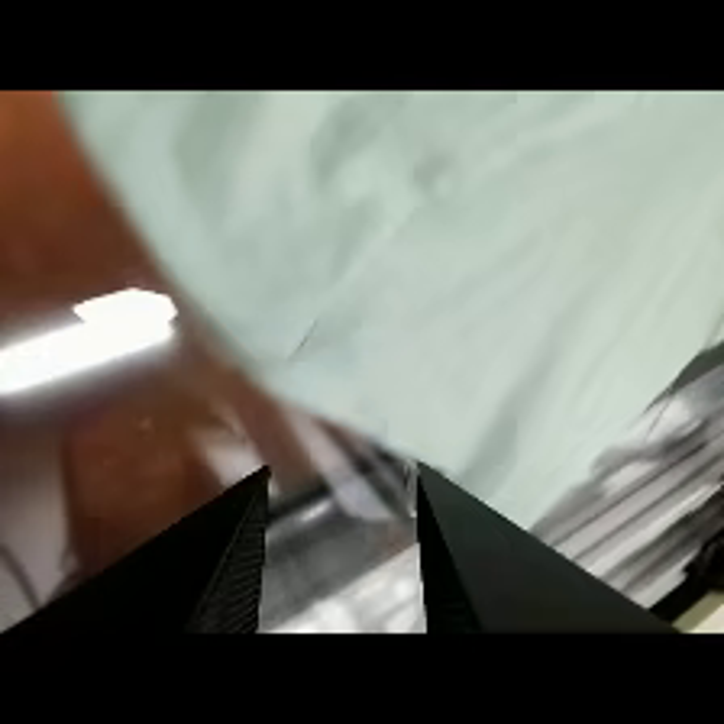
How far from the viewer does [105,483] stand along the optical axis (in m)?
0.171

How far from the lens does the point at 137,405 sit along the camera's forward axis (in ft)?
0.528

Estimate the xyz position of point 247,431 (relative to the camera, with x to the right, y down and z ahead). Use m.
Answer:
(-0.022, 0.014, 0.188)

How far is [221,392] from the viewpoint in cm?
17.4

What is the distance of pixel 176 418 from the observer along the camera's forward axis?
0.170 m

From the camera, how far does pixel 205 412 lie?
175 mm

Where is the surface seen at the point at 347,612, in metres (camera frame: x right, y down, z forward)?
(0.004, 0.091, 0.296)

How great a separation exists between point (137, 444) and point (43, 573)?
40mm

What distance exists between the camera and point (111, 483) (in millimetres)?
172

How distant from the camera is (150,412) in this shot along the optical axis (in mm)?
164

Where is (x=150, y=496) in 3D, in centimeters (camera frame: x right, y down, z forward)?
(-4.4, 2.9, 18.2)

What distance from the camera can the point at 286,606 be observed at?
261 millimetres

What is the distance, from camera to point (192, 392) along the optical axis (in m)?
0.168
